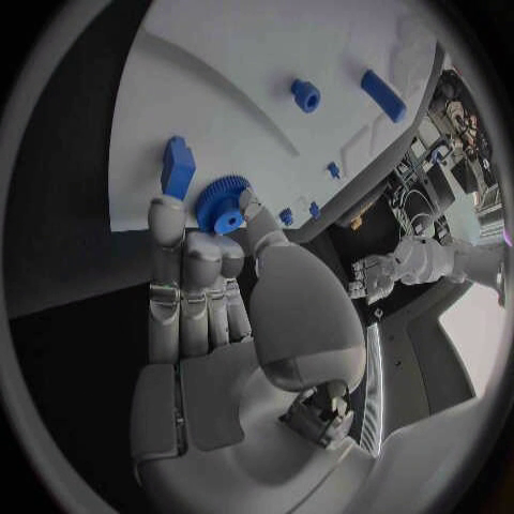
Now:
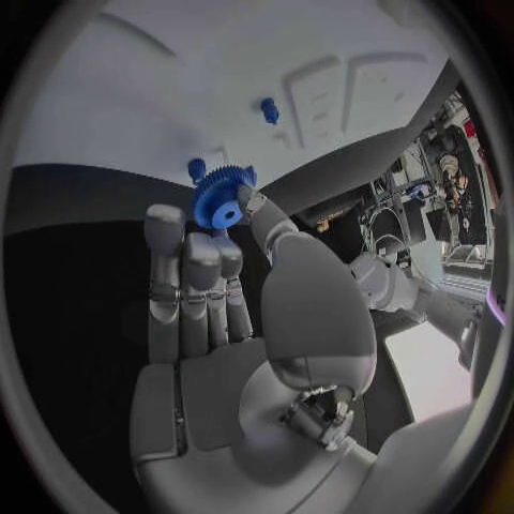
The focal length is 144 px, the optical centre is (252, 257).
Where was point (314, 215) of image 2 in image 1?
[347, 216]
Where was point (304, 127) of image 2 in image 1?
[348, 167]
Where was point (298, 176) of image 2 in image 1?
[340, 194]
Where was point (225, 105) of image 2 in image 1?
[309, 173]
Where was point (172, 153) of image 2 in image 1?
[273, 208]
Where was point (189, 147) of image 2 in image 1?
[284, 202]
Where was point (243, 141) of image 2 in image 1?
[313, 189]
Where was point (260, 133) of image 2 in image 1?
[323, 180]
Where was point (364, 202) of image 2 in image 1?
[391, 186]
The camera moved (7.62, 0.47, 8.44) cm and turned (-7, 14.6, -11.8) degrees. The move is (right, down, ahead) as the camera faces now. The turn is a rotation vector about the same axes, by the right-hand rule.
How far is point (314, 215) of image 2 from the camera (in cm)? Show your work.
Match in image 1: (347, 216)
Lens distortion: too large to triangulate
Depth by eye ~ 132.5 cm
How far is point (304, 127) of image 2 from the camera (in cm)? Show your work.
Match in image 1: (348, 167)
Lens distortion: too large to triangulate
Depth by eye ~ 14.2 cm
